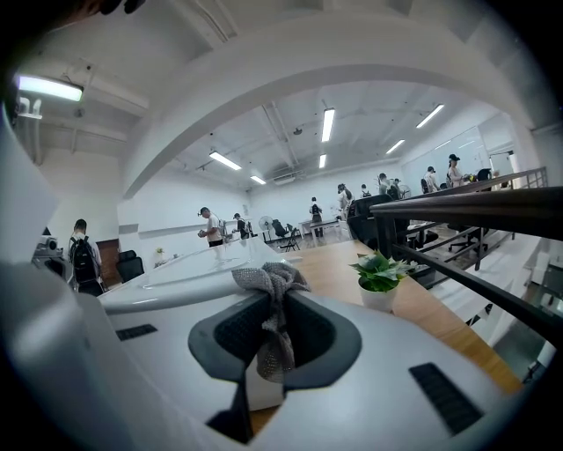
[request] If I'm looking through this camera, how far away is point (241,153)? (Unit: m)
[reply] 3.75
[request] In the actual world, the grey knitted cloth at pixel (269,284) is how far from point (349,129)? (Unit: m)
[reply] 4.85
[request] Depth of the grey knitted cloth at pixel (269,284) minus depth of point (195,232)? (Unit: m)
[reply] -3.36
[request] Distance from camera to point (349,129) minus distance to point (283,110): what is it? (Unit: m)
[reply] 0.76
